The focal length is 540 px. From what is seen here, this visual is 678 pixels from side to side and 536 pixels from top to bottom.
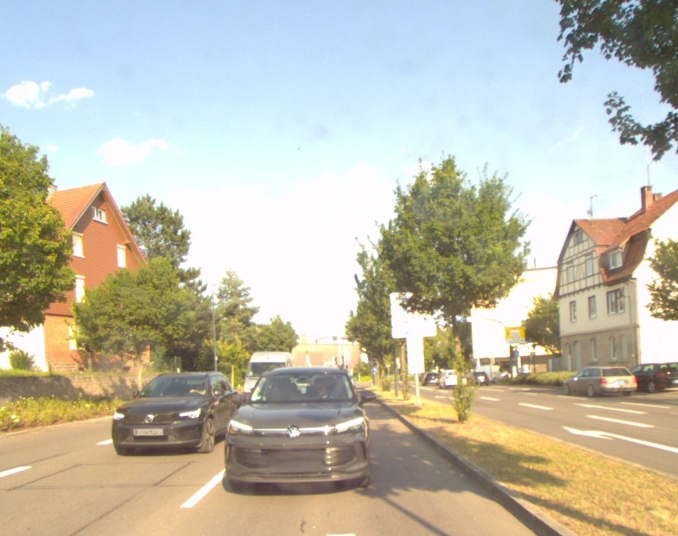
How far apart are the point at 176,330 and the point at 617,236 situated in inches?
1191

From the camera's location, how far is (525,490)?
616 centimetres

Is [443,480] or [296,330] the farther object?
[296,330]

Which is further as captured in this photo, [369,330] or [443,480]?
[369,330]

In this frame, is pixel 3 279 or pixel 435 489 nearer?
pixel 435 489

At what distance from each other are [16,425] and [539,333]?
1809 inches

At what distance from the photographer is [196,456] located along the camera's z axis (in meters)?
9.86

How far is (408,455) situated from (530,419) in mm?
7284

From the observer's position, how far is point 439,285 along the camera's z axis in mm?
11524

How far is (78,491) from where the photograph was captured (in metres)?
7.39

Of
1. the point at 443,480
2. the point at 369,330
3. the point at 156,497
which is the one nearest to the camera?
the point at 156,497

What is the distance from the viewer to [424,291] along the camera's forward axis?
1368 cm

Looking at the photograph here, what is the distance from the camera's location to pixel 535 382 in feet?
133

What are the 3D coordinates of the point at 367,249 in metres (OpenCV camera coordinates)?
(1.35, -0.72, 25.24)

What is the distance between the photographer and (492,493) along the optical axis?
6.17 m

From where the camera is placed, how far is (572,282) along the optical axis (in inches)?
1629

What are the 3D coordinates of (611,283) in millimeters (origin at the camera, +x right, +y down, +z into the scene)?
(17547, 1125, 35288)

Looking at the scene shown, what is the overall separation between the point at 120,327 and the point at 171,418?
15.2m

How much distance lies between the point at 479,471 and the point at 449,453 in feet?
5.88

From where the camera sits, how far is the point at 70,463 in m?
9.97

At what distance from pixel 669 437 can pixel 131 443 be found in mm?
11104

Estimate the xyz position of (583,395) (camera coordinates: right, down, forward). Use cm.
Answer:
(1196, 615, 2561)

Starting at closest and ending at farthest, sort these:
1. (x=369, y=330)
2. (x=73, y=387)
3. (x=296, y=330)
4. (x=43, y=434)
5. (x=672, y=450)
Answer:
1. (x=672, y=450)
2. (x=43, y=434)
3. (x=73, y=387)
4. (x=369, y=330)
5. (x=296, y=330)
